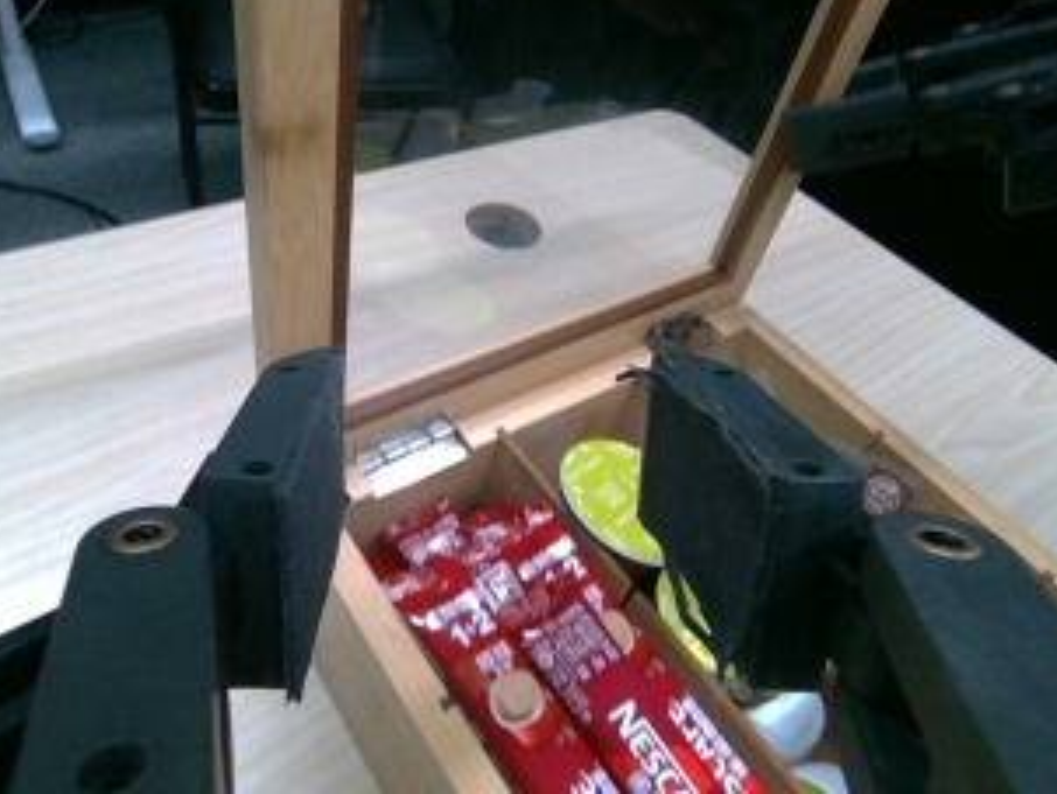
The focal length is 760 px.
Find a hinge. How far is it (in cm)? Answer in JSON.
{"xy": [421, 449], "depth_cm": 26.3}
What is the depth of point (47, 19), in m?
1.949
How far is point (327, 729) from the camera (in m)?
0.265
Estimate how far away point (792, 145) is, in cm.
26.6
